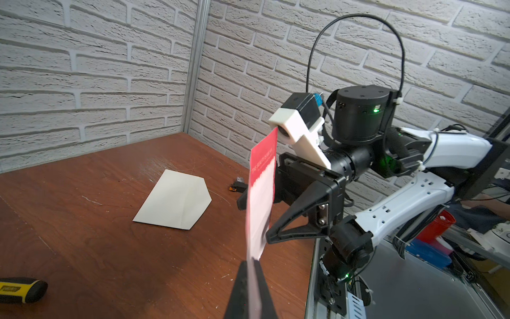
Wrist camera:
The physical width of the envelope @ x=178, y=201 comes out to 6.2 in.
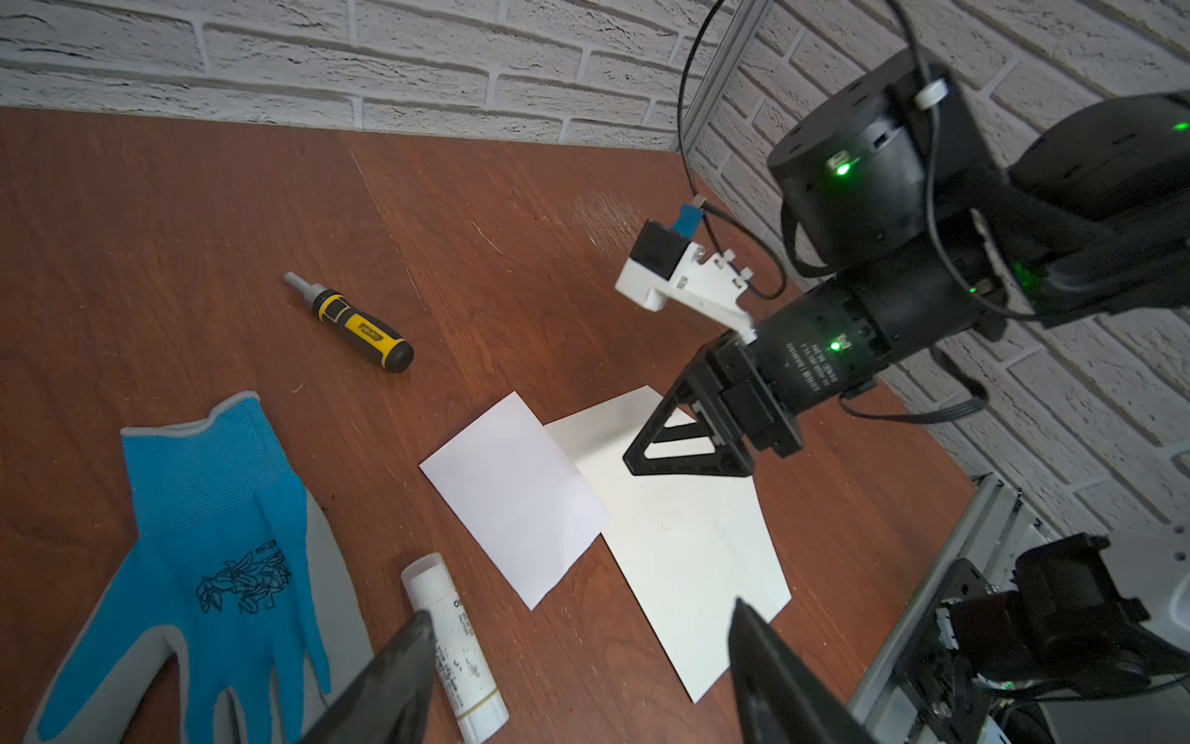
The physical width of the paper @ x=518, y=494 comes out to 3.4 in.
